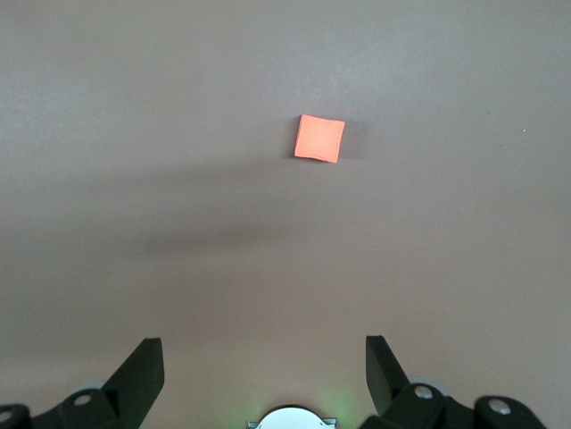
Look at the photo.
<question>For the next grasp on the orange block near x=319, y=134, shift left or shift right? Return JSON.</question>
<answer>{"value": "right"}</answer>
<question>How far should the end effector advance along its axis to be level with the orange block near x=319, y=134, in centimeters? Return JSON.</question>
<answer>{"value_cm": 38.8}</answer>
